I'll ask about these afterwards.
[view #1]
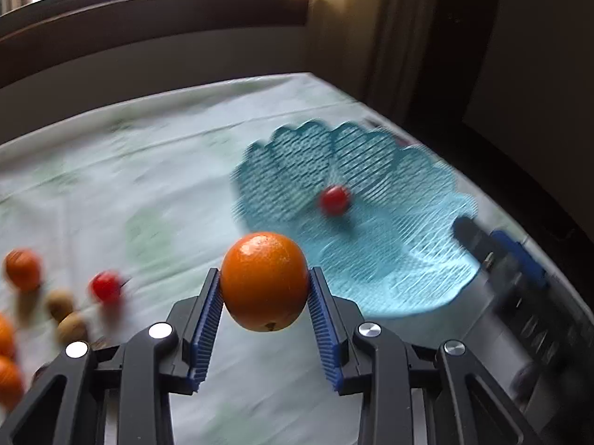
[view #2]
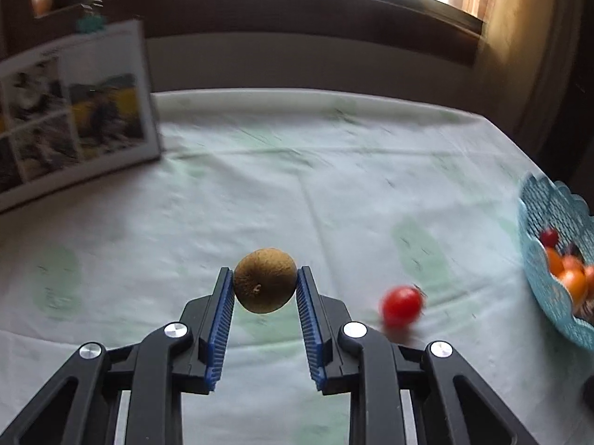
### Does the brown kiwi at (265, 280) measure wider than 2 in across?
No

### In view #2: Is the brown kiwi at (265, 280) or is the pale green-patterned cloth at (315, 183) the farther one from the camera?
The pale green-patterned cloth

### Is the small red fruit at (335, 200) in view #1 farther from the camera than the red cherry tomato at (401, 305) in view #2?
Yes

